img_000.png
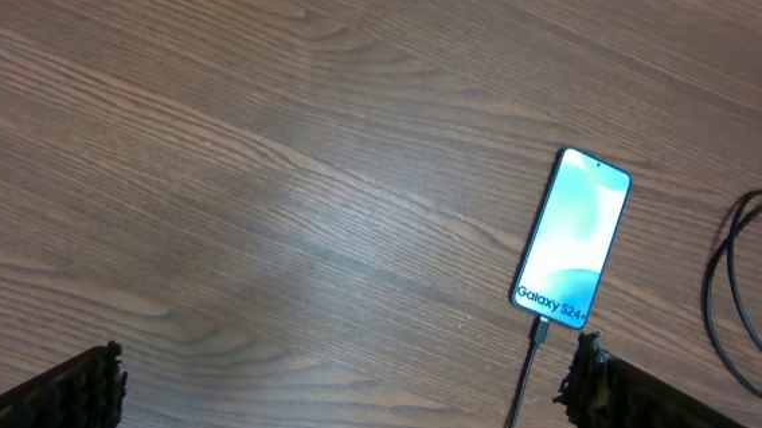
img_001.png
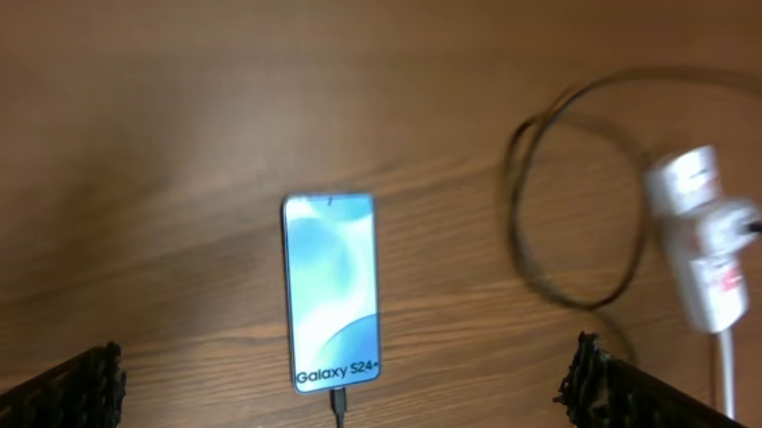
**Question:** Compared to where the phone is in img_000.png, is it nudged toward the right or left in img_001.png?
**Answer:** left

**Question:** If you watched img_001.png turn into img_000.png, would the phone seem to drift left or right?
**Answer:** right

